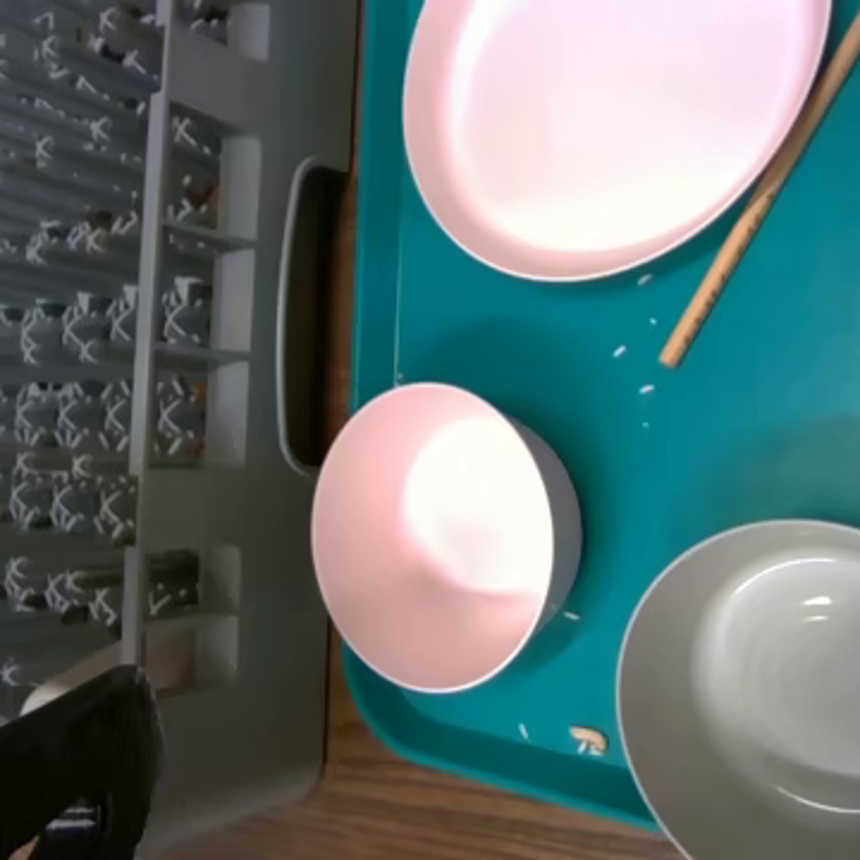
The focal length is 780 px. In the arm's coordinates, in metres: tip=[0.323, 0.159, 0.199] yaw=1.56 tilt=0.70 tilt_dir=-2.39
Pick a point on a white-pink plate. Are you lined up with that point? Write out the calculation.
White-pink plate: at (605, 108)
Going straight down, the gripper lands at: (813, 560)
Error right in the picture ≈ -0.082 m
Error up in the picture ≈ 0.179 m
Picture right, in the arm's axes = (cos(yaw), sin(yaw)) = (cos(1.56), sin(1.56)) = (0.011, 1.000)
Picture up, in the arm's axes = (-sin(yaw), cos(yaw)) = (-1.000, 0.011)
Move = error right * picture right + error up * picture up = -0.082 * (0.011, 1.000) + 0.179 * (-1.000, 0.011) = (-0.180, -0.080) m
New position = tip + move = (0.323, 0.159) + (-0.180, -0.080) = (0.143, 0.079) m
Length of the move = sqrt((-0.180)^2 + (-0.080)^2) = 0.197 m
Lined up (within 0.02 m)? 0.197 >= 0.02, so no
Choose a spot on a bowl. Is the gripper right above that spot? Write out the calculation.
Bowl: at (445, 526)
Going straight down, the gripper lands at: (813, 560)
Error right in the picture ≈ -0.161 m
Error up in the picture ≈ 0.003 m
Picture right, in the arm's axes = (cos(yaw), sin(yaw)) = (cos(1.56), sin(1.56)) = (0.011, 1.000)
Picture up, in the arm's axes = (-sin(yaw), cos(yaw)) = (-1.000, 0.011)
Move = error right * picture right + error up * picture up = -0.161 * (0.011, 1.000) + 0.003 * (-1.000, 0.011) = (-0.005, -0.161) m
New position = tip + move = (0.323, 0.159) + (-0.005, -0.161) = (0.318, -0.002) m
Length of the move = sqrt((-0.005)^2 + (-0.161)^2) = 0.161 m
Lined up (within 0.02 m)? 0.161 >= 0.02, so no
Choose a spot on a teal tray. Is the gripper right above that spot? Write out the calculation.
Teal tray: at (837, 414)
Going straight down, the gripper lands at: (813, 560)
Error right in the picture ≈ 0.006 m
Error up in the picture ≈ 0.049 m
Picture right, in the arm's axes = (cos(yaw), sin(yaw)) = (cos(1.56), sin(1.56)) = (0.011, 1.000)
Picture up, in the arm's axes = (-sin(yaw), cos(yaw)) = (-1.000, 0.011)
Move = error right * picture right + error up * picture up = 0.006 * (0.011, 1.000) + 0.049 * (-1.000, 0.011) = (-0.049, 0.007) m
New position = tip + move = (0.323, 0.159) + (-0.049, 0.007) = (0.274, 0.166) m
Length of the move = sqrt((-0.049)^2 + 0.007^2) = 0.049 m
Lined up (within 0.02 m)? 0.049 >= 0.02, so no
